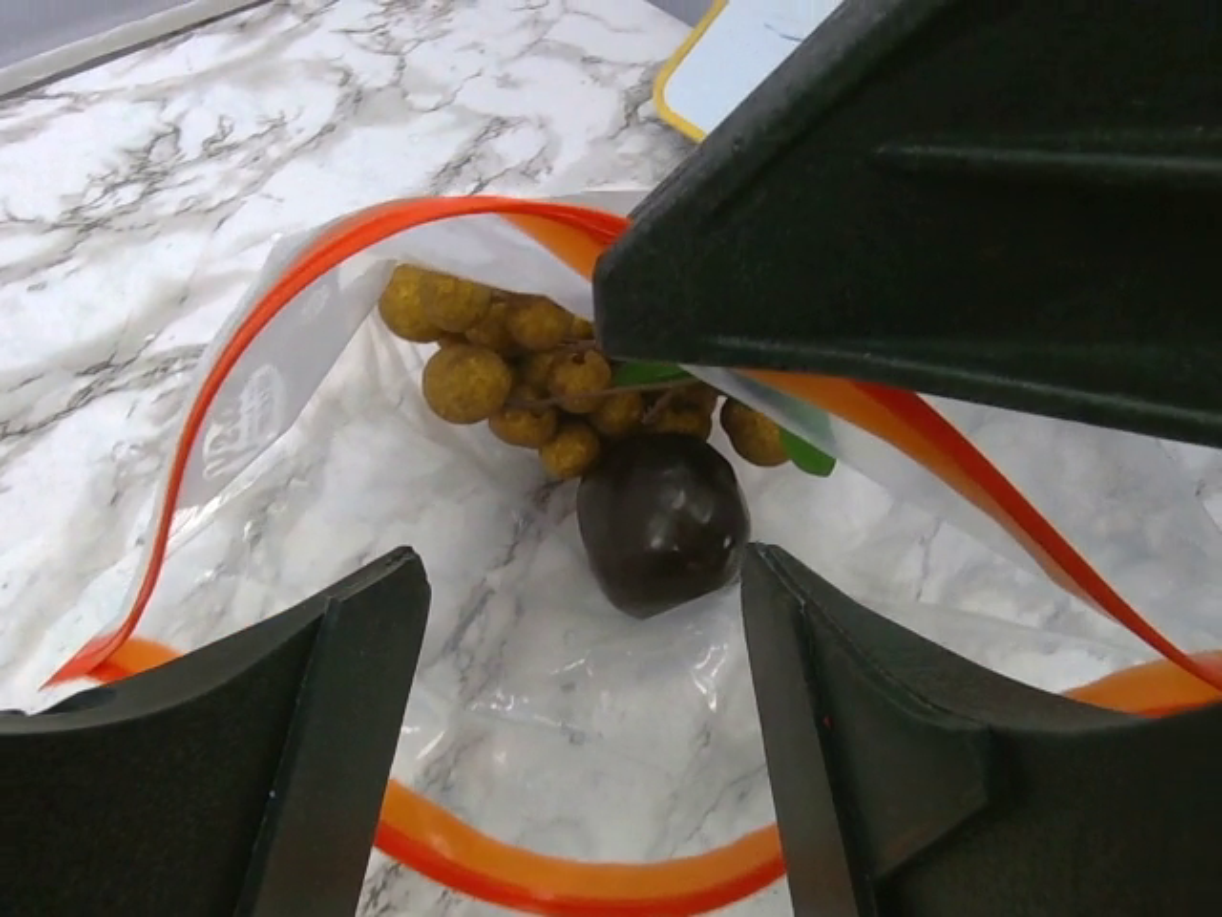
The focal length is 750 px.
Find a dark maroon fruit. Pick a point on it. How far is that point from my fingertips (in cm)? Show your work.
Where the fingertips would meet: pixel (581, 562), depth ≈ 14.9 cm
Dark maroon fruit: pixel (663, 520), depth ≈ 24.1 cm
Ahead = object depth − fingertip depth = 24.1 − 14.9 = 9.2 cm
Right of the fingertips ≈ 2.2 cm
Down from the fingertips ≈ -0.2 cm
Straight-line distance = √(ahead² + right² + down²) = √(9.2² + 2.2² + (-0.2)²) = 9.5 cm
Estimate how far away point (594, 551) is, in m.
0.254
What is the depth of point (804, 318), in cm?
8.3
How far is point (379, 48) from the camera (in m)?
0.463
